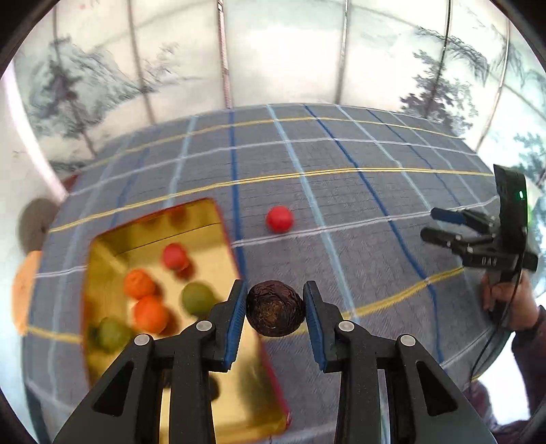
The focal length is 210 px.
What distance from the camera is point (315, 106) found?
1.714 ft

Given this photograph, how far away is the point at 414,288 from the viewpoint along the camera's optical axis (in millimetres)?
202

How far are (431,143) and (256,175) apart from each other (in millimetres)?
530

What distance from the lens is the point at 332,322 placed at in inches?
3.07

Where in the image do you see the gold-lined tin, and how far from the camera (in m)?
[102, 246], 0.200 m

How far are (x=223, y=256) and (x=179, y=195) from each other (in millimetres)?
136

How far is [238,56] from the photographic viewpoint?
60.4 centimetres

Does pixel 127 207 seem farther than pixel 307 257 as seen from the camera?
Yes

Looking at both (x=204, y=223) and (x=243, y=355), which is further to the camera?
(x=204, y=223)

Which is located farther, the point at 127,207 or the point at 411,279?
the point at 127,207

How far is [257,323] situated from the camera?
10.9 centimetres

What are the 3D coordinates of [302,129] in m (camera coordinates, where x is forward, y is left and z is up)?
(0.421, -0.062, 0.224)

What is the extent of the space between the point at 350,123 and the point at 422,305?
44.7cm

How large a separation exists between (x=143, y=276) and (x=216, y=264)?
0.279ft

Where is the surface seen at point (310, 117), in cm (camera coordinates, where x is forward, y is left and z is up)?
(46.6, -9.1, 28.5)

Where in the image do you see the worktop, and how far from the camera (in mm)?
[375, 191], 302 mm

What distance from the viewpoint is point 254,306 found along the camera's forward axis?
0.111 m

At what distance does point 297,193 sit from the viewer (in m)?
0.297

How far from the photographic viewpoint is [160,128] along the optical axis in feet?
1.523
